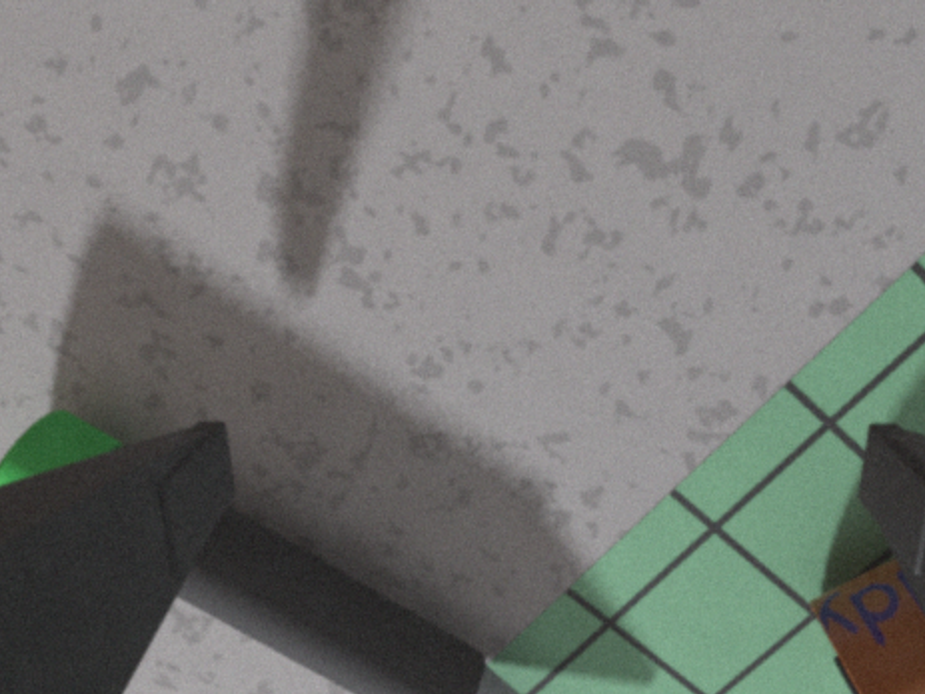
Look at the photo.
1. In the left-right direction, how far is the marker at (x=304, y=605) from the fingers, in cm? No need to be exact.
4 cm left
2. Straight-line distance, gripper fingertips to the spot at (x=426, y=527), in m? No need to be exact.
0.04 m
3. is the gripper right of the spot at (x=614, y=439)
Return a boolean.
false
